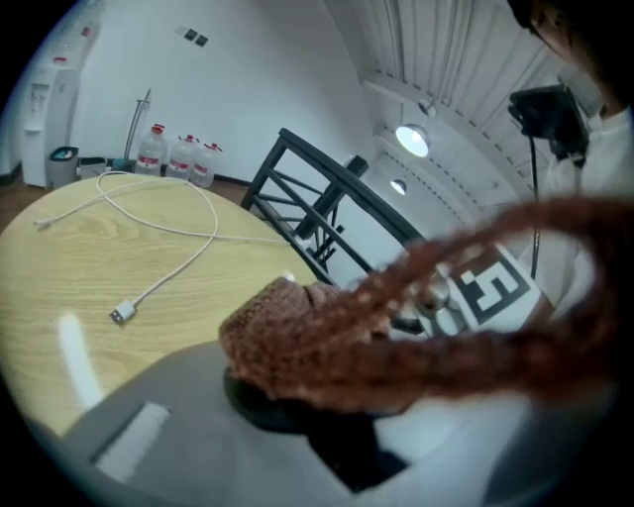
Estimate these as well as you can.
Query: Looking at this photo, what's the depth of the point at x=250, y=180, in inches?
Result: ~74.3 in
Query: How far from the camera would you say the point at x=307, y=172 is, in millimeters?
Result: ~2428 mm
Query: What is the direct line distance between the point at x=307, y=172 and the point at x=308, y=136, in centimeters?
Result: ~63.2 cm
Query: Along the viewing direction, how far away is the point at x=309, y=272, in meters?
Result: ~0.372 m
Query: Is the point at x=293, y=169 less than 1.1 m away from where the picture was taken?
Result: No
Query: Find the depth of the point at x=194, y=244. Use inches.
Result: ~8.2 in
